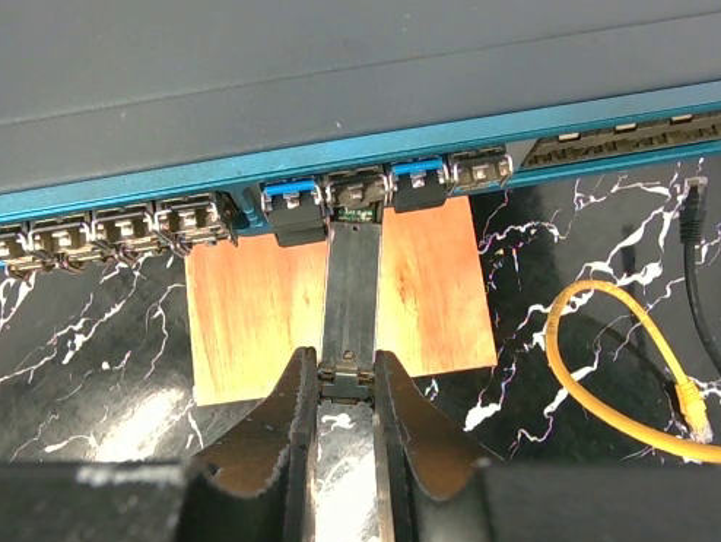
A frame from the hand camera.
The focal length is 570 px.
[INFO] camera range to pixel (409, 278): 17 in
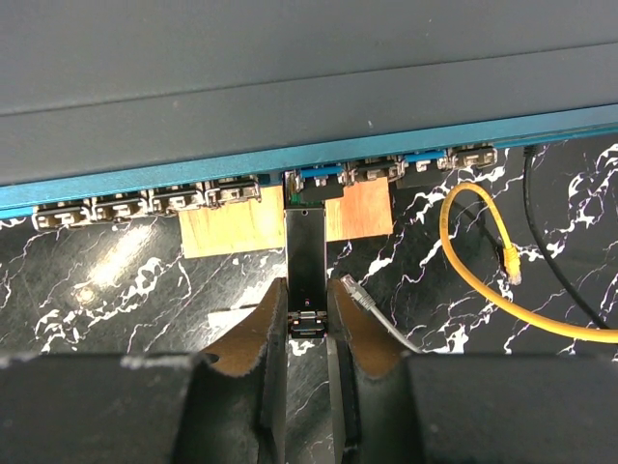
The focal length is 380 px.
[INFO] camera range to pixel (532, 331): 17 in
